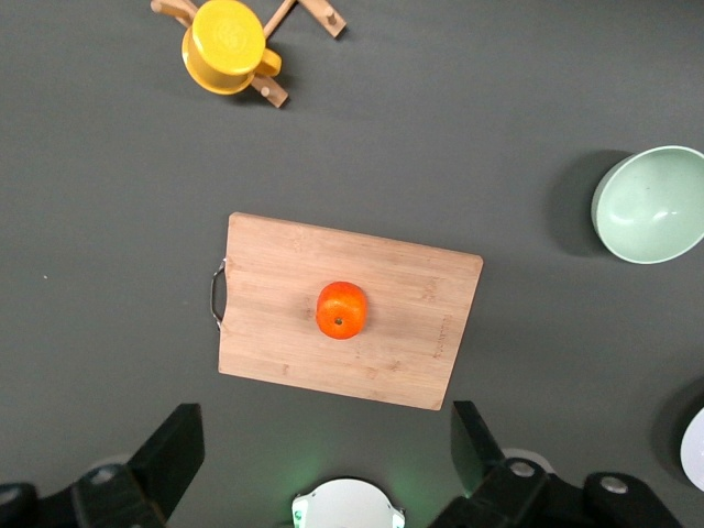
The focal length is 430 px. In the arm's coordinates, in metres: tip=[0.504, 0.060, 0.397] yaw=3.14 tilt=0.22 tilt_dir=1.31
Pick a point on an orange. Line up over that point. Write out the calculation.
Orange: pixel (342, 309)
Where the gripper would land: (364, 223)
Gap right in the picture ≈ -0.025 m
Gap up in the picture ≈ -0.090 m
Picture right, in the arm's axes = (cos(yaw), sin(yaw)) = (cos(3.14), sin(3.14)) = (-1.000, 0.002)
Picture up, in the arm's axes = (-sin(yaw), cos(yaw)) = (-0.002, -1.000)
Move = gap right × picture right + gap up × picture up = -0.025 × (-1.000, 0.002) + (-0.090) × (-0.002, -1.000) = (0.025, 0.090) m
Goal = tip + move = (0.504, 0.060) + (0.025, 0.090) = (0.529, 0.150) m
Length of the move = √(0.025² + 0.090²) = 0.093 m
Lined up to begin with (within 0.02 m)? 0.093 ≥ 0.02, so no
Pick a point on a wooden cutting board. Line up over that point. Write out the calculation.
Wooden cutting board: pixel (275, 330)
Where the gripper would land: (364, 223)
Gap right in the picture ≈ -0.125 m
Gap up in the picture ≈ -0.147 m
Picture right, in the arm's axes = (cos(yaw), sin(yaw)) = (cos(3.14), sin(3.14)) = (-1.000, 0.002)
Picture up, in the arm's axes = (-sin(yaw), cos(yaw)) = (-0.002, -1.000)
Move = gap right × picture right + gap up × picture up = -0.125 × (-1.000, 0.002) + (-0.147) × (-0.002, -1.000) = (0.125, 0.147) m
Goal = tip + move = (0.504, 0.060) + (0.125, 0.147) = (0.629, 0.207) m
Length of the move = √(0.125² + 0.147²) = 0.193 m
Lined up to begin with (within 0.02 m)? 0.193 ≥ 0.02, so no
